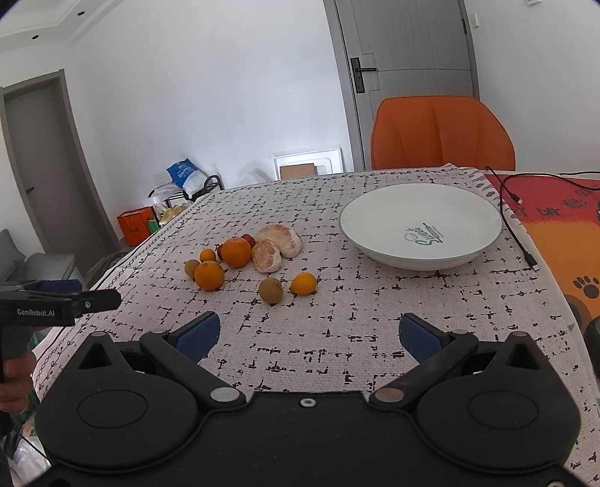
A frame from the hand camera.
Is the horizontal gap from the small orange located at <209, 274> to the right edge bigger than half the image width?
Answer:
Yes.
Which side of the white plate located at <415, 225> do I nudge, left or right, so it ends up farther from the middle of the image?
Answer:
Left.
